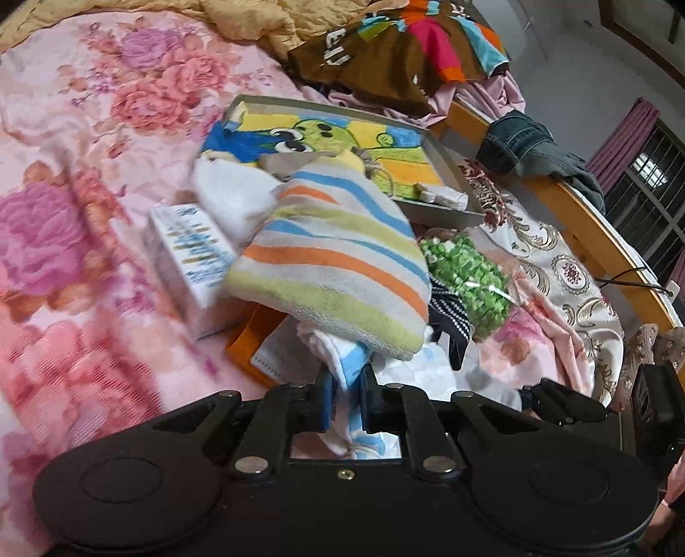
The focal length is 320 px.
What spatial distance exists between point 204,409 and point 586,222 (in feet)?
2.125

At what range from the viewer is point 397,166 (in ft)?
1.567

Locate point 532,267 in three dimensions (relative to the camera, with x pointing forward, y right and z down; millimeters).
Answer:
(439, 291, -45)

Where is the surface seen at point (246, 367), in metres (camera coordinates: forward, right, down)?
(0.205, -0.067, 0.048)

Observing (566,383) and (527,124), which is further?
(527,124)

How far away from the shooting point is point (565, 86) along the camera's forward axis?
1.920 m

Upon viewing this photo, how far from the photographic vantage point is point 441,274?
1.095 ft

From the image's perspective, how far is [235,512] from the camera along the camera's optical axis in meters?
0.046

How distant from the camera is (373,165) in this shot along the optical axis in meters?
0.382

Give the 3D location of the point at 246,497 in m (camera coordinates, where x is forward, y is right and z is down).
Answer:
(0.050, -0.019, 0.038)

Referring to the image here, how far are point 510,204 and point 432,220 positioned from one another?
0.201m

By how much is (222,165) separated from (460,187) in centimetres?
35.0

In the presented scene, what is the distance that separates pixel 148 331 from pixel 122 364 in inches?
0.99

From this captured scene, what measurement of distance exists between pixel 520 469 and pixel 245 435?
2.49 inches

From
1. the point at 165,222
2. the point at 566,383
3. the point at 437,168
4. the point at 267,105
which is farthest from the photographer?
the point at 437,168

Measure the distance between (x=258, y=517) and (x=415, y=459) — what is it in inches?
1.37

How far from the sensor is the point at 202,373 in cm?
15.9

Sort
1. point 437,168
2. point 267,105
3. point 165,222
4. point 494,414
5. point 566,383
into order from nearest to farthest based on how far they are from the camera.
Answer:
point 494,414
point 165,222
point 566,383
point 267,105
point 437,168

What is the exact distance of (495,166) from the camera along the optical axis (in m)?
0.509

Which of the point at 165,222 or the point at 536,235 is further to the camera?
the point at 536,235

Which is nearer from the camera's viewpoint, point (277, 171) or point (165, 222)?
point (165, 222)

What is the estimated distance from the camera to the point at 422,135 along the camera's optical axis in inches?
21.37

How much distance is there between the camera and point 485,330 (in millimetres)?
341
